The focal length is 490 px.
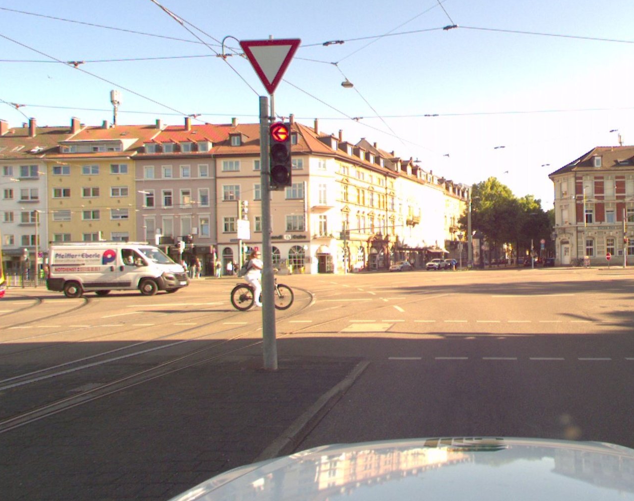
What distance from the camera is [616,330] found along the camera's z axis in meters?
8.16

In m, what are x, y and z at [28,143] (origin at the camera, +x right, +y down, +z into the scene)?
(-34.43, -13.36, 74.70)

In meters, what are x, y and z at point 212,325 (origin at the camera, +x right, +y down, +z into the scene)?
(-2.09, 1.62, 11.74)

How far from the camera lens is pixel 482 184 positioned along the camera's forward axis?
64.6m

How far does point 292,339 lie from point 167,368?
7.54ft

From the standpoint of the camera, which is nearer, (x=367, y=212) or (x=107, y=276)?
(x=107, y=276)

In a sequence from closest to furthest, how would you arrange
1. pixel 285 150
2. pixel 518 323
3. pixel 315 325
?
pixel 285 150, pixel 518 323, pixel 315 325

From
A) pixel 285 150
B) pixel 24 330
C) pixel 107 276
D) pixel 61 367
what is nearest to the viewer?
pixel 285 150

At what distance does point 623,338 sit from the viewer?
24.3 ft

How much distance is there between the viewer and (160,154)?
217ft

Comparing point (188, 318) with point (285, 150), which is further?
point (188, 318)

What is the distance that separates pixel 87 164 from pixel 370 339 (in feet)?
220

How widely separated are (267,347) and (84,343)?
376cm

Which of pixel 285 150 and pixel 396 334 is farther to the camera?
pixel 396 334

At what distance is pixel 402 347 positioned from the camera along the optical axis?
7771 mm

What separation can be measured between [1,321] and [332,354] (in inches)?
438

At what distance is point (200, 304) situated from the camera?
56.7 feet

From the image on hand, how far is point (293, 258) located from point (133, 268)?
127 ft

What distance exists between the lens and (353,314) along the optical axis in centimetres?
1229

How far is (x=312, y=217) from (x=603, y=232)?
34462 millimetres

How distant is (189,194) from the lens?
65102mm

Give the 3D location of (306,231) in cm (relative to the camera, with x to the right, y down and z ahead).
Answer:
(-61, -225, 6074)

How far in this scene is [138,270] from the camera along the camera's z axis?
23.1 metres
